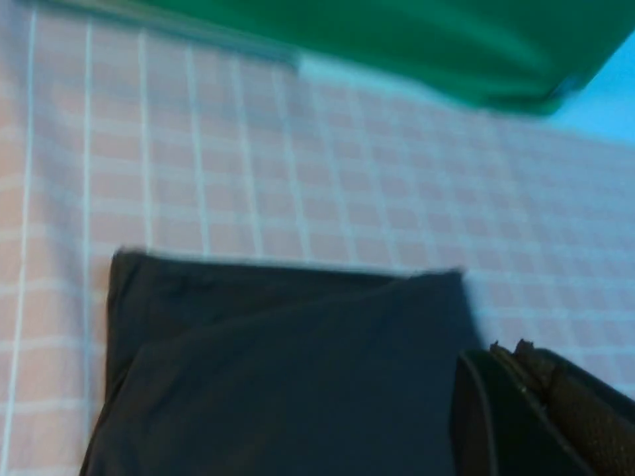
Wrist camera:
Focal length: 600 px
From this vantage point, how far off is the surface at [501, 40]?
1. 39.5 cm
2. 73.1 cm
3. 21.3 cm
2
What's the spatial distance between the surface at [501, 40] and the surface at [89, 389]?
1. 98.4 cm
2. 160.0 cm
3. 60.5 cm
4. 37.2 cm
3
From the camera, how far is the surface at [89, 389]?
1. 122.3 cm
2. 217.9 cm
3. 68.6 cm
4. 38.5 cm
4
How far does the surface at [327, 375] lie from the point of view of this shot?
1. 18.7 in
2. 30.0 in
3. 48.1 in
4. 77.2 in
1
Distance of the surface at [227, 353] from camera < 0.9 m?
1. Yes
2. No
1
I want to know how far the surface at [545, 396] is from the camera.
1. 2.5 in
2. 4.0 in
2
